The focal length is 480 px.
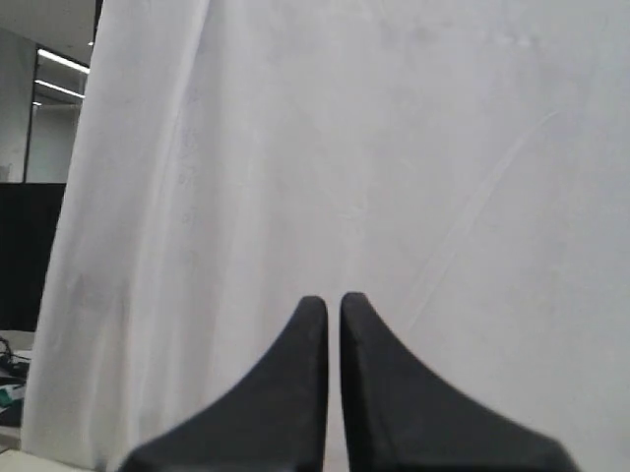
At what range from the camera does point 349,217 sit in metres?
0.793

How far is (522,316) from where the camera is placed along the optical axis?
730mm

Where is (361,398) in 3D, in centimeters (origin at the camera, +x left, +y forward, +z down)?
(-0.7, 7.6, 2.8)

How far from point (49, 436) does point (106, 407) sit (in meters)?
0.149

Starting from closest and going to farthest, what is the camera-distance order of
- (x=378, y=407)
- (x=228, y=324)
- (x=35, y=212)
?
1. (x=378, y=407)
2. (x=228, y=324)
3. (x=35, y=212)

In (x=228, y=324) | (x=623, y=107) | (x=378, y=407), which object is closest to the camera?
(x=378, y=407)

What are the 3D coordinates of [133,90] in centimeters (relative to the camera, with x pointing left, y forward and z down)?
(32.5, 87.9, -22.8)

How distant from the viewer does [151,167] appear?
85.2 centimetres

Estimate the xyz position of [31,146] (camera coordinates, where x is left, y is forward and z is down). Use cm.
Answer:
(265.4, 459.8, -67.0)

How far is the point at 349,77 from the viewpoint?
797 mm

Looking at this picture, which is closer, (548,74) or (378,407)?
(378,407)

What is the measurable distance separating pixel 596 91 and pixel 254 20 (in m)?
0.545

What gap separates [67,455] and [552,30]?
109.8 cm

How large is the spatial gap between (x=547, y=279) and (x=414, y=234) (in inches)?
7.95

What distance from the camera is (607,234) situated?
703 millimetres

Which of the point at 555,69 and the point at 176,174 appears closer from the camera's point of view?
the point at 555,69

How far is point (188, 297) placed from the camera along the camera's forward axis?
851mm

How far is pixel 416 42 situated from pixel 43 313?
2.685 feet

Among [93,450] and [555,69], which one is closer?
[555,69]

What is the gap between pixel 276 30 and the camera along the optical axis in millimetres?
824

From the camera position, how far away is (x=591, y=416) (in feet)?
2.317

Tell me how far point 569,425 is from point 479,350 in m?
0.159

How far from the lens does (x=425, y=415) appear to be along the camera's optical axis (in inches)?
2.52
